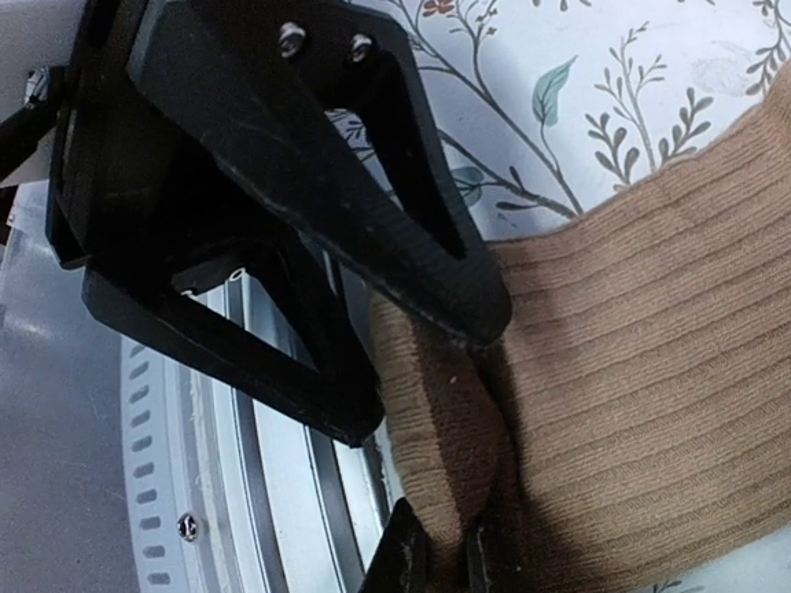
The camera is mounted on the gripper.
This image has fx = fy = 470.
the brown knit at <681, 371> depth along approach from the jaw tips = 0.9 cm
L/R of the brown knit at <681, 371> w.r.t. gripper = Right
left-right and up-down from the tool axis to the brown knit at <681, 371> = 4.9 cm to the right, then 3.2 cm up
